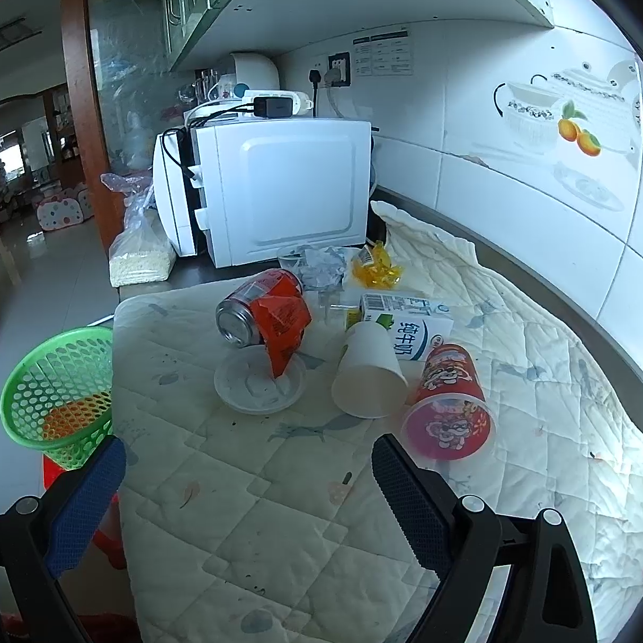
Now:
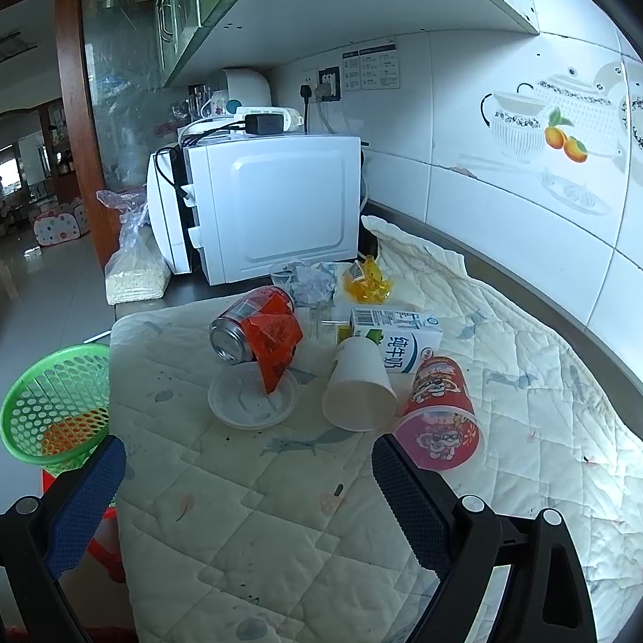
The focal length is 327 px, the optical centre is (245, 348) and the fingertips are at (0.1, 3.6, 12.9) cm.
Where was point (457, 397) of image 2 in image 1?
[469, 385]
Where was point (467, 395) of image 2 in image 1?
[479, 384]
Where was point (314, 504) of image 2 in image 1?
[323, 493]
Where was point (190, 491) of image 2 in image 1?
[195, 477]
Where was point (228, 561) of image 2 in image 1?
[233, 551]
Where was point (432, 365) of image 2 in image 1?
[443, 352]
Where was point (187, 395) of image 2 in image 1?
[192, 379]
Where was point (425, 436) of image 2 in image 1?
[435, 425]
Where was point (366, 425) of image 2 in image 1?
[375, 412]
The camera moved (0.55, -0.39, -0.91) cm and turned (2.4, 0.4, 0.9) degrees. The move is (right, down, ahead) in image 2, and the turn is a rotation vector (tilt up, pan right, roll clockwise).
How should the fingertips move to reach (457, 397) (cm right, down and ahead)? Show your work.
In image 1: (469, 385)
Lens distortion: too large to triangulate
Estimated depth ≈ 23.4 cm
Right of the camera ≈ 18.0 cm
Down from the camera ≈ 4.1 cm
Offset = (right, down, depth) - fingertips = (18.0, 4.1, 23.4) - (0.1, 3.6, 12.9) = (17.9, 0.5, 10.5) cm
Between the fingers? no
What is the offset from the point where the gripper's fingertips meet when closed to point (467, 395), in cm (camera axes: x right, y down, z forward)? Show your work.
In image 1: (479, 384)
Lens distortion: too large to triangulate
Estimated depth ≈ 24.6 cm
Right of the camera ≈ 20.3 cm
Down from the camera ≈ 4.3 cm
Offset = (right, down, depth) - fingertips = (20.3, 4.3, 24.6) - (0.1, 3.6, 12.9) = (20.2, 0.7, 11.7) cm
Between the fingers? no
